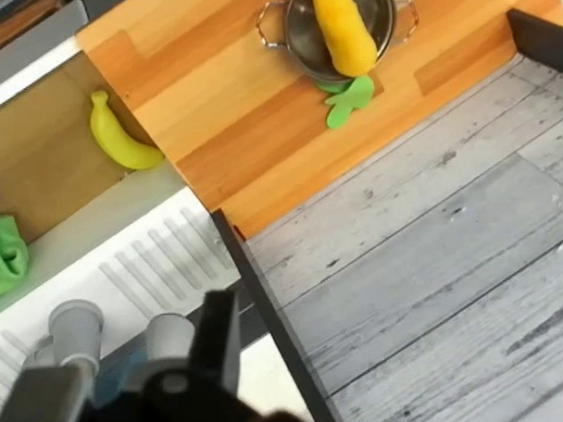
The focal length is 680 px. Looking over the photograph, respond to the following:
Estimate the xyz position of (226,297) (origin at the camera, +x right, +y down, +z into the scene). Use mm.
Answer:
(-12, 19, 147)

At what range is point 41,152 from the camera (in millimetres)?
662

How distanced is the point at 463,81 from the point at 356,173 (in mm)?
133

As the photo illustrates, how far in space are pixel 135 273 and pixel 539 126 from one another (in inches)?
14.90

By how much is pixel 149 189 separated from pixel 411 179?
0.813 ft

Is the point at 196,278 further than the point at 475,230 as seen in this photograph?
Yes

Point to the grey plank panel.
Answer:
(505, 273)

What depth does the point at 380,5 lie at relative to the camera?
56.7 centimetres

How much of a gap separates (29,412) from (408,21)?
55.0cm

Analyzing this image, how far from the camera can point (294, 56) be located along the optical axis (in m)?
0.571

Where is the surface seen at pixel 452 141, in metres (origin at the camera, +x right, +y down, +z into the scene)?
(0.153, -0.063, 0.605)

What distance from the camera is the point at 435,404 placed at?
41.2 centimetres

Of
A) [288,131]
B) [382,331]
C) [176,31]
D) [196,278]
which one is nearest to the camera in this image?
[382,331]

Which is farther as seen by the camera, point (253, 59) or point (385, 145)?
point (385, 145)

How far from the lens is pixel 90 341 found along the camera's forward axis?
0.595 m

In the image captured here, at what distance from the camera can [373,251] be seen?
550 millimetres

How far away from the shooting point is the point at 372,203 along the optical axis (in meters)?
0.598

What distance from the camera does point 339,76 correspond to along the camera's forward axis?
583 mm
